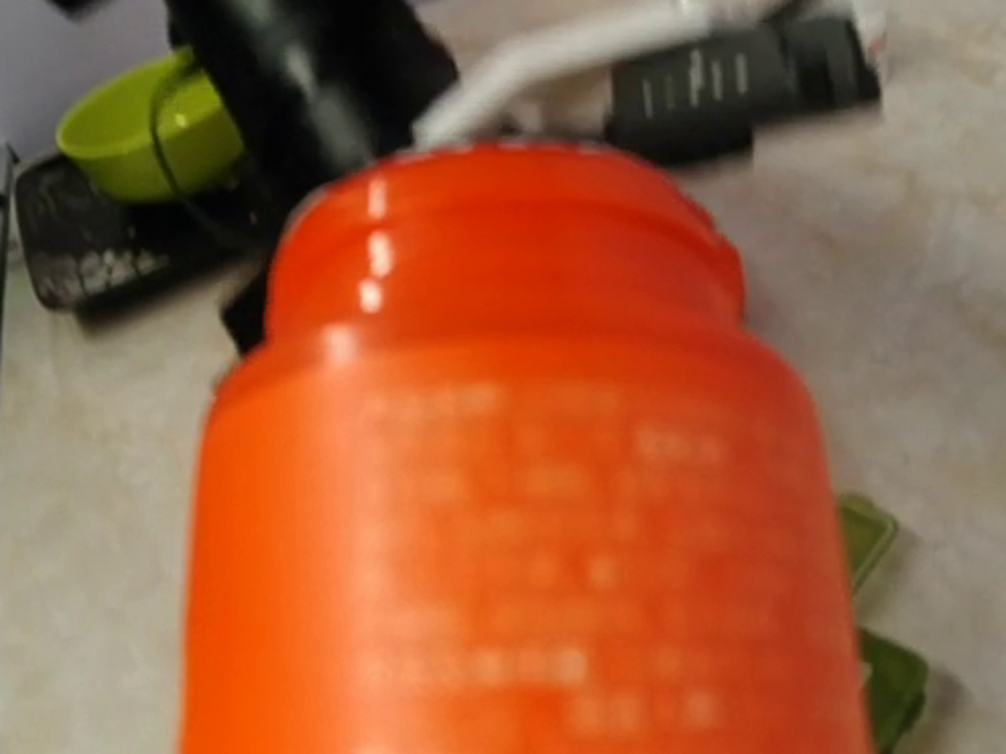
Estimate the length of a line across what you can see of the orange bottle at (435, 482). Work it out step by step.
Physical size ≈ 4.5 cm
Opposite edges: (200, 482), (828, 482)
Apparent size = 828 − 200 = 628 px
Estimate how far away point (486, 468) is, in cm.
6.0
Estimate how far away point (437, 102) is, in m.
0.239
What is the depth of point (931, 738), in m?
0.251
